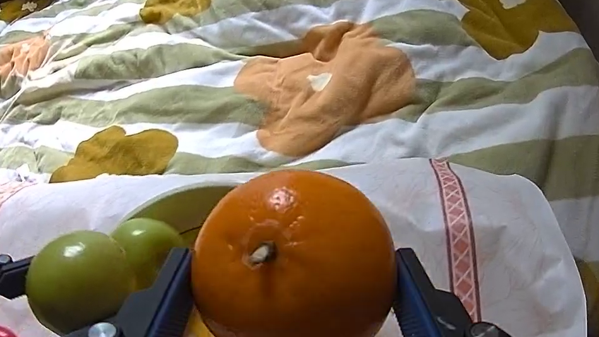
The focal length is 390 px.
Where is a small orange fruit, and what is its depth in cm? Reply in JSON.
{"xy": [295, 255], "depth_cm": 9.1}
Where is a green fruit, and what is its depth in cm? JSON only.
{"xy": [81, 280], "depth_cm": 14.0}
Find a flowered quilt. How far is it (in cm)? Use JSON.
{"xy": [382, 29], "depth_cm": 58.0}
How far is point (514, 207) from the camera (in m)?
0.217
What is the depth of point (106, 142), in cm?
63.6
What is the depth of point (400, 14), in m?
0.575
